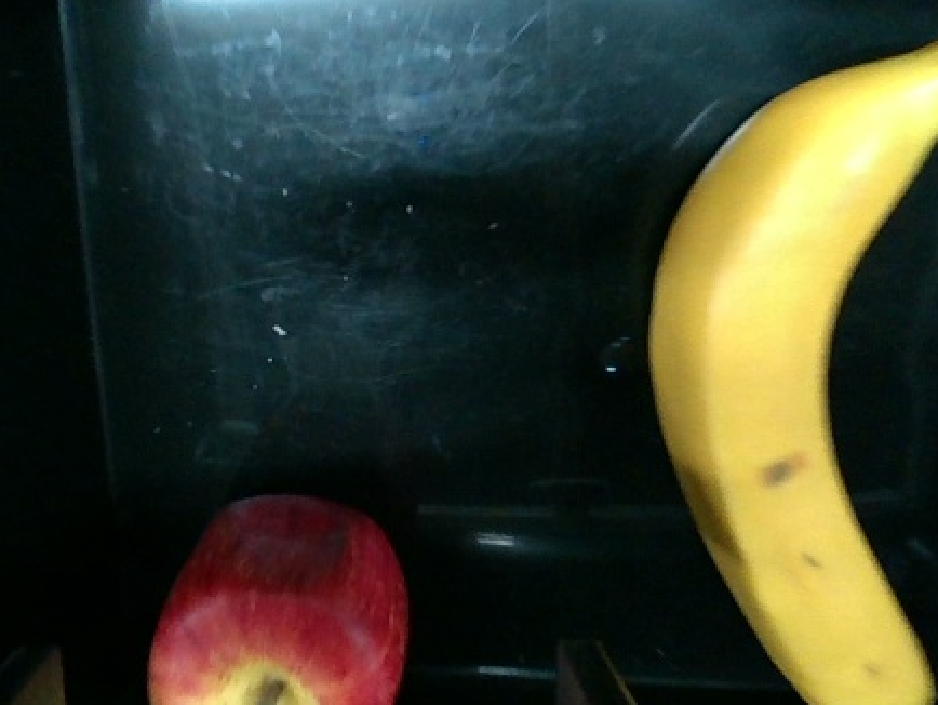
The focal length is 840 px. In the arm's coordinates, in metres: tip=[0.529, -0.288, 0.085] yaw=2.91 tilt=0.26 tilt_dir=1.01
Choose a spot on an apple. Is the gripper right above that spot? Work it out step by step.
Apple: at (279, 643)
Going straight down, the gripper lands at: (358, 457)
Gap right in the picture ~ -0.012 m
Gap up in the picture ~ -0.017 m
Picture right, in the arm's axes = (cos(yaw), sin(yaw)) = (cos(2.91), sin(2.91)) = (-0.973, 0.230)
Picture up, in the arm's axes = (-sin(yaw), cos(yaw)) = (-0.230, -0.973)
Move = gap right * picture right + gap up * picture up = -0.012 * (-0.973, 0.230) + (-0.017) * (-0.230, -0.973) = (0.016, 0.014) m
Goal = tip + move = (0.529, -0.288) + (0.016, 0.014) = (0.545, -0.274) m
Length of the move = sqrt(0.016**2 + 0.014**2) = 0.021 m
Lined up (within 0.02 m)? 0.021 >= 0.02, so no
